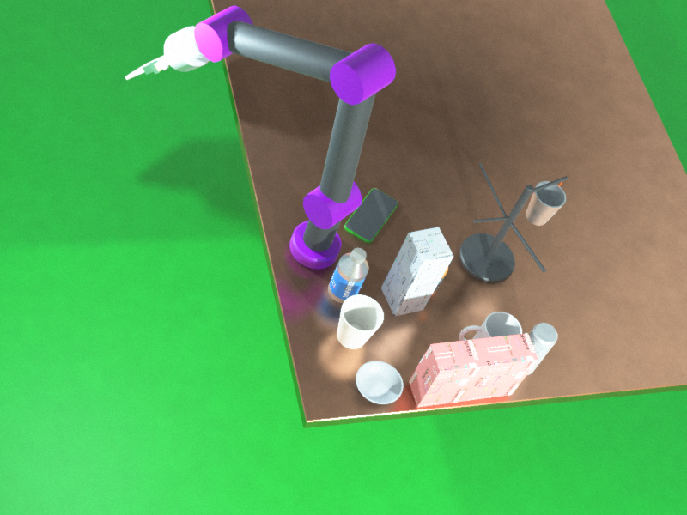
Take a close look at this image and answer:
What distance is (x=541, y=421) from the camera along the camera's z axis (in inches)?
133.37

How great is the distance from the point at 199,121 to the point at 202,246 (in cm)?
48.9

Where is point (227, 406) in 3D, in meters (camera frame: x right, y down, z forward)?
(-0.317, 0.406, 3.164)

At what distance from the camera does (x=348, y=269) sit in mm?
2323

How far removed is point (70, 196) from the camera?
11.252ft

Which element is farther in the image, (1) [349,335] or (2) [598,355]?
(2) [598,355]

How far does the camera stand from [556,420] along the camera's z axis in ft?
11.160

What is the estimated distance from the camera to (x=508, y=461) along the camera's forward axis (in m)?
3.283

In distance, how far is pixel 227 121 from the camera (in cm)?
374.3

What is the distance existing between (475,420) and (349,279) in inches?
45.19

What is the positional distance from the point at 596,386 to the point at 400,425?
924 mm

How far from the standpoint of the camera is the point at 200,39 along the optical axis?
7.387ft

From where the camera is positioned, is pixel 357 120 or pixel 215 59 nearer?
pixel 357 120

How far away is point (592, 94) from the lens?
2958 mm

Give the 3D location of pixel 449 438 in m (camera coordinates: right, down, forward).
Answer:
(0.300, 0.511, 3.279)

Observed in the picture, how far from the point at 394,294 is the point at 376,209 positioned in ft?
0.813

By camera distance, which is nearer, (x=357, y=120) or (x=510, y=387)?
(x=357, y=120)

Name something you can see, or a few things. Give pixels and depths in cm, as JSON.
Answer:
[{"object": "cup", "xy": [544, 203], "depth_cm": 237.7}, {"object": "phone", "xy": [371, 215], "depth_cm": 254.3}]
